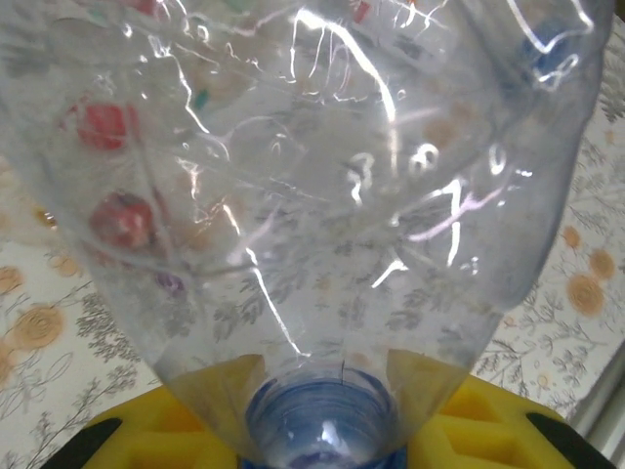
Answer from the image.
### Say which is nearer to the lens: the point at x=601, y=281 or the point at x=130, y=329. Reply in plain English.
The point at x=130, y=329 is nearer the lens.

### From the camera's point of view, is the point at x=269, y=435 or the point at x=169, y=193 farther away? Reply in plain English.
The more distant is the point at x=169, y=193.

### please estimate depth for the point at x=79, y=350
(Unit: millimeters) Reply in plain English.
Estimated at 253 mm.

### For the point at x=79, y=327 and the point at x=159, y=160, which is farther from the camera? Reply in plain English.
The point at x=159, y=160 is further.

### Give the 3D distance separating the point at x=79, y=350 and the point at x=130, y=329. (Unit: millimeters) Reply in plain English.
Somewhere around 33 mm.

